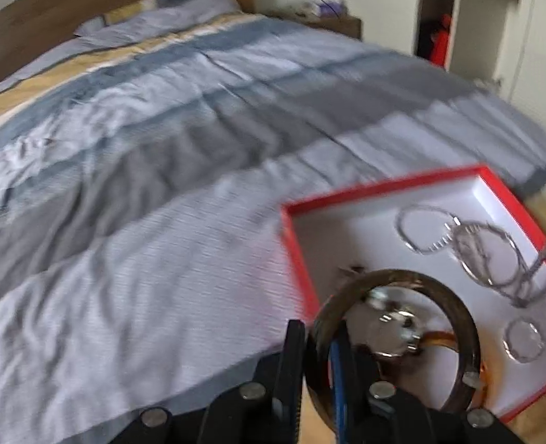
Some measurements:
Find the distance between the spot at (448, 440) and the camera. It's roughly 5.5 cm from the lens.
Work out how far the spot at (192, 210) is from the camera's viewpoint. The camera is 30.8 cm from the spot at (192, 210).
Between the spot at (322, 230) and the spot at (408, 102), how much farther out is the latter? Depth difference is 15.4 cm.
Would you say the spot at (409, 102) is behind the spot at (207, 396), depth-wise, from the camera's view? Yep
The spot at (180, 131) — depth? The spot at (180, 131) sits about 42.9 cm away.
